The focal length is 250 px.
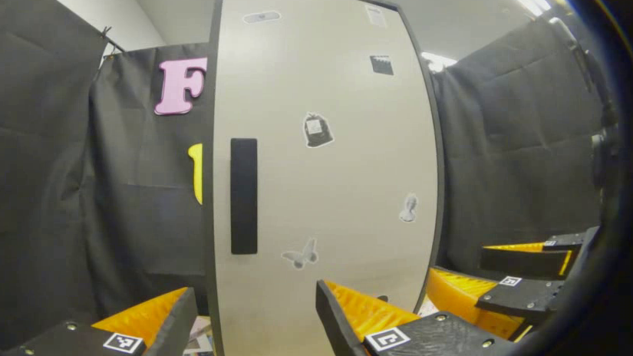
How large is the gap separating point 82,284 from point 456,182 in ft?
4.073

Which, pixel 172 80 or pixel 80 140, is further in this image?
pixel 172 80

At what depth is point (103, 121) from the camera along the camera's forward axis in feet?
1.536

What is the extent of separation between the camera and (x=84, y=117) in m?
0.432

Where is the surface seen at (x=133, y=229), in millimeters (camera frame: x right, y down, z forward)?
(-445, 164, 480)

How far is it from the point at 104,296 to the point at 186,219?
1.245 ft

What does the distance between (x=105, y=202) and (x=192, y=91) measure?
442mm

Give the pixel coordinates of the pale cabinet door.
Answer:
(327, 185)

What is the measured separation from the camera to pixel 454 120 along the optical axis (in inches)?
34.58

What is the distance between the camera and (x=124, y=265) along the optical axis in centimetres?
45.8

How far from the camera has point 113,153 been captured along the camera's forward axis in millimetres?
477

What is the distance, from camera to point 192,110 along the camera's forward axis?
59.6cm

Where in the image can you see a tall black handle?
(243, 195)

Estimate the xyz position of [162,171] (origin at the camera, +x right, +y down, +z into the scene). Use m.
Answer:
(-0.389, -0.013, 0.535)

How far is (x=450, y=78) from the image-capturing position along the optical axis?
92.4cm

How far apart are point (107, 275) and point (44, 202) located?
0.282 m

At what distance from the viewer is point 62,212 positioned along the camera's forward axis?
34.6 cm
